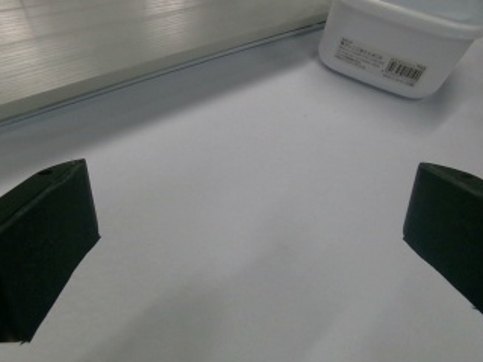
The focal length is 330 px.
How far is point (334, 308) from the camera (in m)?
0.144
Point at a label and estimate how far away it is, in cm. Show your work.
Pixel: (402, 71)
Edge pixels: (339, 48), (420, 77)
Apparent span = √((420 − 339)² + (77 − 48)²) = 86 px
Physical span ≈ 6.7 cm
Distance = focal length × physical span / apparent span = 330 × 6.7 / 86 = 25.7 cm
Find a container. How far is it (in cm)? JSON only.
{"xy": [396, 42], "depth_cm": 24.5}
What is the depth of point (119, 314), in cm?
13.0
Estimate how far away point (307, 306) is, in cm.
14.3
